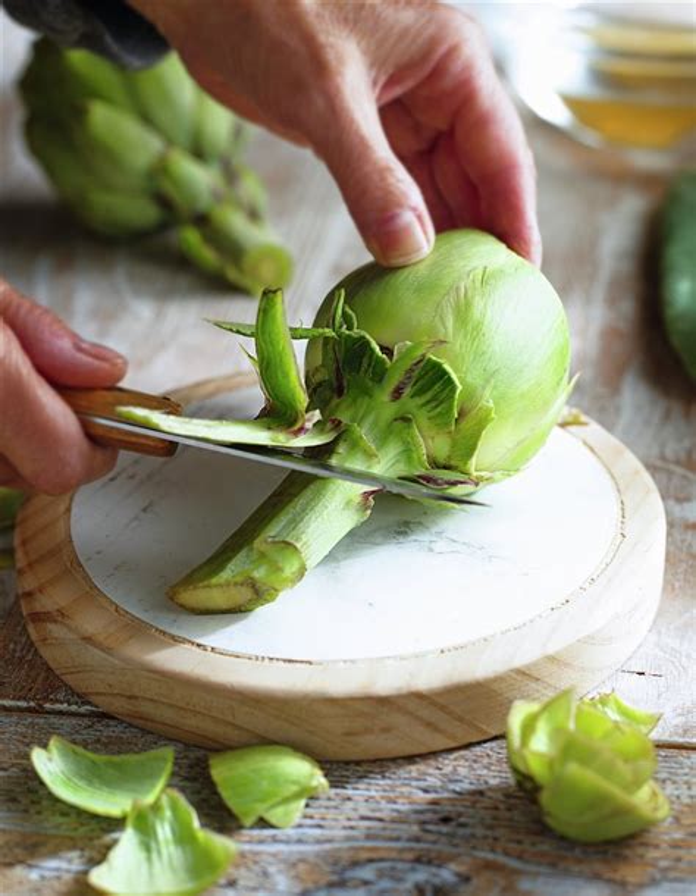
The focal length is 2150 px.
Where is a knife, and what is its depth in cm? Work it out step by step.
Position in the image: (168, 442)
Edges: (59, 392), (482, 504)
Apparent span = √((482 - 59)² + (504 - 392)²) = 438 px
True span ≈ 13.9 cm
Distance = focal length × true span / apparent span = 2150 × 13.9 / 438 = 68.2 cm
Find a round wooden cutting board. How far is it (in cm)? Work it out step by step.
Position in the image: (356, 611)
Edges: (25, 611), (660, 585)
Apparent span = √((660 - 25)² + (611 - 585)²) = 636 px
True span ≈ 19.8 cm
Distance = focal length × true span / apparent span = 2150 × 19.8 / 636 = 66.9 cm
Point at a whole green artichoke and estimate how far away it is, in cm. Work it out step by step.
Position in the image: (151, 159)
Edges: (28, 65), (290, 271)
Apparent span = √((290 - 28)² + (271 - 65)²) = 333 px
True span ≈ 15.5 cm
Distance = focal length × true span / apparent span = 2150 × 15.5 / 333 = 100.1 cm
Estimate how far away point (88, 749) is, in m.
0.651
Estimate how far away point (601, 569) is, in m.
0.685
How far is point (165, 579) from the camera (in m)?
0.683
